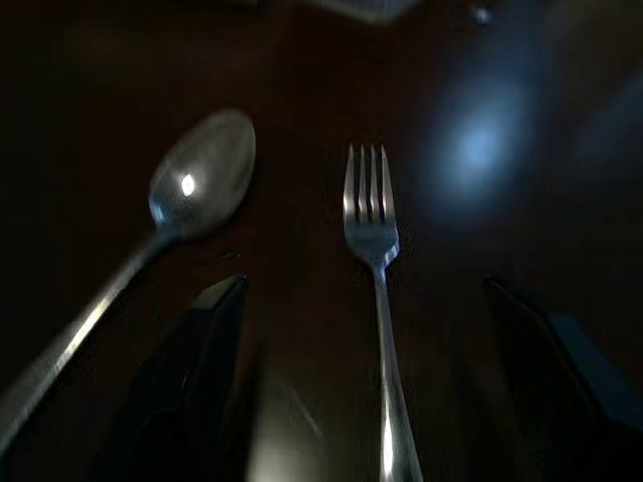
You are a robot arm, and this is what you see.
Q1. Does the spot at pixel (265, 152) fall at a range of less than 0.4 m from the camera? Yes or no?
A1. yes

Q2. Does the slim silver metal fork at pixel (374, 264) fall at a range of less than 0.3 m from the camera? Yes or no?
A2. yes

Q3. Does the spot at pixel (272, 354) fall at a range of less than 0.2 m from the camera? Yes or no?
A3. yes

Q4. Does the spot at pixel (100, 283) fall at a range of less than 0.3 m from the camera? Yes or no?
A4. yes

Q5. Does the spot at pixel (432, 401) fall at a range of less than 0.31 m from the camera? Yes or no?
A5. yes

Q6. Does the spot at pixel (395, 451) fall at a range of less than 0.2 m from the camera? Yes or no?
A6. yes

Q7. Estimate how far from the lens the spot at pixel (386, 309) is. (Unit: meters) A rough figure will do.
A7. 0.15 m

